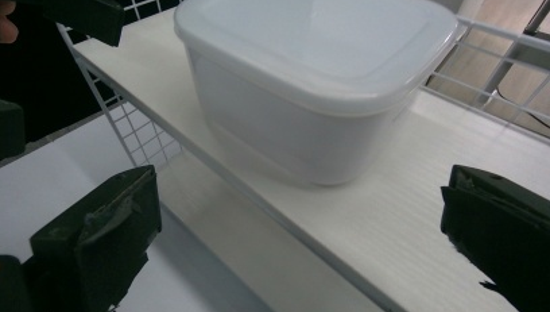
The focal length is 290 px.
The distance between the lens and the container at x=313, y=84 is 4.3 in.
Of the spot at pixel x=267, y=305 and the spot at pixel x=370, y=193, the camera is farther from the spot at pixel x=267, y=305.
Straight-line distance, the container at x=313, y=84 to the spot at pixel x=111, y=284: 3.4 in.
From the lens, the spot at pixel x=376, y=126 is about 4.9 in away.
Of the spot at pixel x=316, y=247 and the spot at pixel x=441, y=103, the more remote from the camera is the spot at pixel x=441, y=103.
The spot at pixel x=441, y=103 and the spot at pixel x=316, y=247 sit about 5.5 in from each other.
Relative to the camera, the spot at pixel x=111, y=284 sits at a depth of 2.5 in.
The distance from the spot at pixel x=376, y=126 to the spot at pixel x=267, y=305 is 9.4 in.
